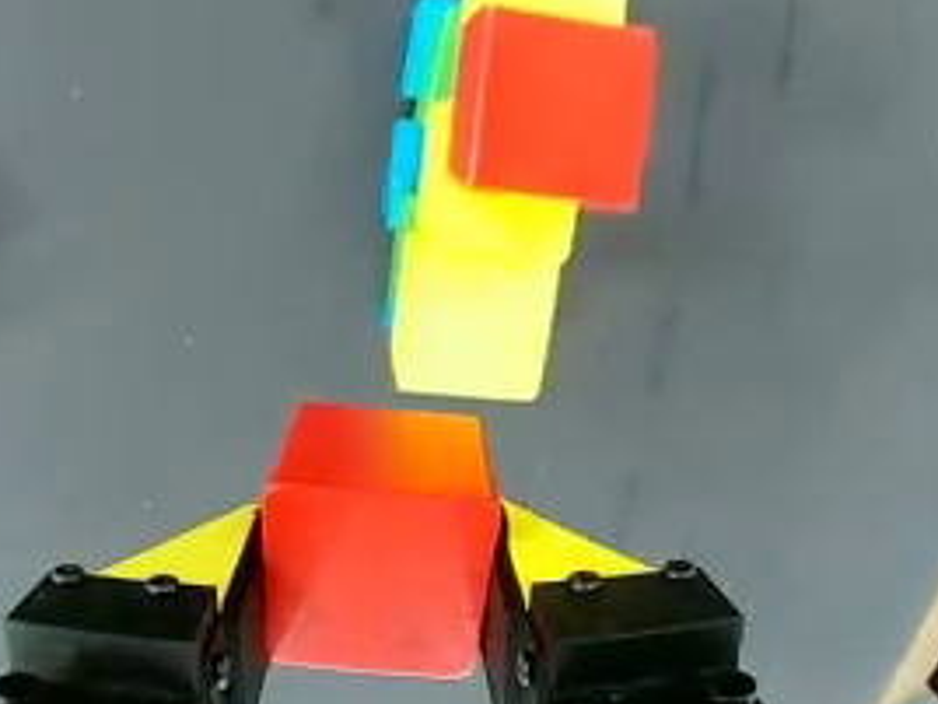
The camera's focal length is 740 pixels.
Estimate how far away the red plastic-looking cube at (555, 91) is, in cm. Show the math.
True size ≈ 2.8 cm
Edges: (542, 191), (565, 21)
Size in the image = √((565 - 542)² + (191 - 21)²) = 172 px
Depth = focal length · true size / size in the image = 740 · 2.8 / 172 = 12.0 cm
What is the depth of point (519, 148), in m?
0.12
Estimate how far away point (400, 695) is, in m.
0.27
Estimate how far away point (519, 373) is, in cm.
14.8
